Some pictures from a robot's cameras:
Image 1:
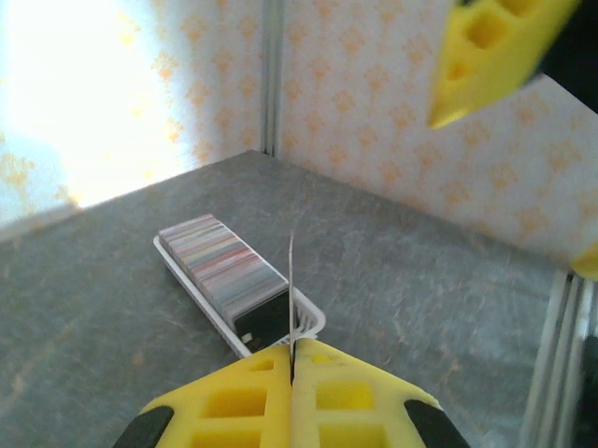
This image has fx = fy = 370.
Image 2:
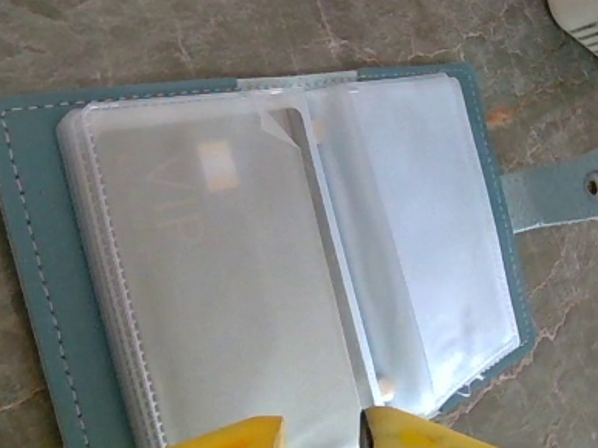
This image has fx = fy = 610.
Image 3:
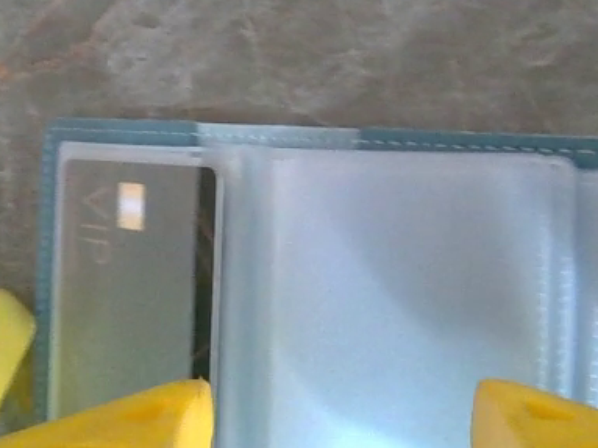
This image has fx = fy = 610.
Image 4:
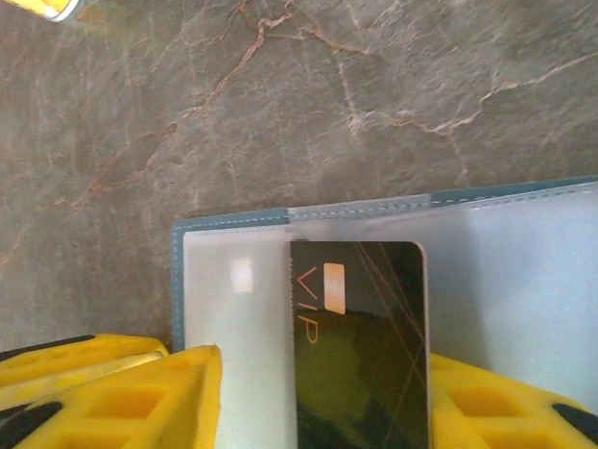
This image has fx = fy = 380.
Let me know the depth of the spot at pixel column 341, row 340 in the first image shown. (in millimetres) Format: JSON {"answer_mm": 445}
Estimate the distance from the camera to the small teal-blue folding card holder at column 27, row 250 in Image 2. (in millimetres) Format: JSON {"answer_mm": 114}
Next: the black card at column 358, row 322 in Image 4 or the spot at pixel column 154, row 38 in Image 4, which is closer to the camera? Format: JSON {"answer": "black card at column 358, row 322 in Image 4"}
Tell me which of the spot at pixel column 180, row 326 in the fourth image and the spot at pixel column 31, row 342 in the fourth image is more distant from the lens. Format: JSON {"answer": "spot at pixel column 31, row 342 in the fourth image"}
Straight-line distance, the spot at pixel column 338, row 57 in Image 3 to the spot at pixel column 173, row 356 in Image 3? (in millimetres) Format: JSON {"answer_mm": 76}
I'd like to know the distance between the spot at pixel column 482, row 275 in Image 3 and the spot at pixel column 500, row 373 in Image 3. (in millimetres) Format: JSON {"answer_mm": 17}
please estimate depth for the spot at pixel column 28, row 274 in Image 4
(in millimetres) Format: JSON {"answer_mm": 243}
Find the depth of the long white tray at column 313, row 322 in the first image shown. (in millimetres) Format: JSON {"answer_mm": 424}
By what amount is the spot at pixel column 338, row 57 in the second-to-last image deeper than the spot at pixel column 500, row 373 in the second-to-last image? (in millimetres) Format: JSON {"answer_mm": 22}
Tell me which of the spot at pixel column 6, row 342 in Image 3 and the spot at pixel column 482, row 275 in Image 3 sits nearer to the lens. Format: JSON {"answer": "spot at pixel column 482, row 275 in Image 3"}
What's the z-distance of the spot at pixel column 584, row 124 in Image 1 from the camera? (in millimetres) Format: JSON {"answer_mm": 566}
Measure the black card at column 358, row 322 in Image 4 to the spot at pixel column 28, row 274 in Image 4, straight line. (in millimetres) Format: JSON {"answer_mm": 253}
